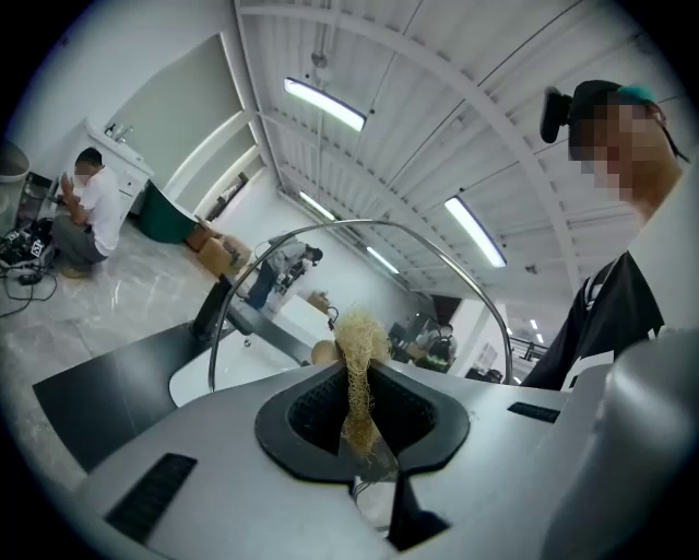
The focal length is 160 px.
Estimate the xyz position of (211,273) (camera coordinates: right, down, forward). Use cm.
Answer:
(-236.1, -6.7, 223.1)

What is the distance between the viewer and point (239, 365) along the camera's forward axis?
0.405 m

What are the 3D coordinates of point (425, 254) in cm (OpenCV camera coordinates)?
(162.0, -54.6, 361.6)

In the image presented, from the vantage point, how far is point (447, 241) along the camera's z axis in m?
2.715

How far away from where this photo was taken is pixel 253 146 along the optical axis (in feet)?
9.100

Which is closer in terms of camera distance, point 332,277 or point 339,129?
point 339,129

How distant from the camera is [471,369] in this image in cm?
232.4

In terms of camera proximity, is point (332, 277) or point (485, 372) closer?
point (485, 372)

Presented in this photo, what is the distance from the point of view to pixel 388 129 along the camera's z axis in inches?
60.83

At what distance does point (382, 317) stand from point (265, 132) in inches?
229.25

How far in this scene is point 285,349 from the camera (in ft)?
2.044

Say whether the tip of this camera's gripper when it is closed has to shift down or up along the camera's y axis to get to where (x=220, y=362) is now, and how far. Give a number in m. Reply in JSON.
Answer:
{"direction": "down", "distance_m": 0.170}

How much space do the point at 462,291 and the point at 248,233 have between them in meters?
5.995

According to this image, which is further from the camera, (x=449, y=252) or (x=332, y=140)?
(x=449, y=252)

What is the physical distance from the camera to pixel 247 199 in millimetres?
3631

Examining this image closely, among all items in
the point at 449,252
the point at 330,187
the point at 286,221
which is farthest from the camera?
the point at 286,221

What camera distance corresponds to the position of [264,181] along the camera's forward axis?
12.418 feet

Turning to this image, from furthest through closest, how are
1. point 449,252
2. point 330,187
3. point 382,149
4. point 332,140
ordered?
point 330,187 → point 449,252 → point 332,140 → point 382,149

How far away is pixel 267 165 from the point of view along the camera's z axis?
3.528 m

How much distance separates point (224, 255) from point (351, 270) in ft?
11.256

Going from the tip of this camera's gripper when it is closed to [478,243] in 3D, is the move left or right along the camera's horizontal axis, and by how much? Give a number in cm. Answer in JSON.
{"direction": "right", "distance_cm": 155.2}

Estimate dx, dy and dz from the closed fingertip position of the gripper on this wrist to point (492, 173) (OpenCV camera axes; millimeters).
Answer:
(1388, -1121, 1117)

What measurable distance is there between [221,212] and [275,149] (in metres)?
2.038

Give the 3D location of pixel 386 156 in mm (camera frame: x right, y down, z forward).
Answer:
(429, -1664, 1961)

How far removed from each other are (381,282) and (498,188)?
419.7 centimetres

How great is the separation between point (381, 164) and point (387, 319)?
4508 millimetres

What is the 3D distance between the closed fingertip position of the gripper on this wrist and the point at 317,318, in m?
2.362
